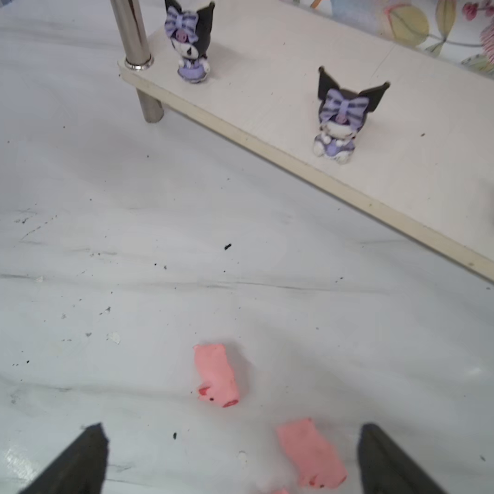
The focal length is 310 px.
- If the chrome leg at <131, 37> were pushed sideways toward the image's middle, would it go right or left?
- right
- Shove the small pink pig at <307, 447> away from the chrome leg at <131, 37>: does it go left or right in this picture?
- right
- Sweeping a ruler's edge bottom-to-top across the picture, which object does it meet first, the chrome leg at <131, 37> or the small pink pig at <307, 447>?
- the small pink pig
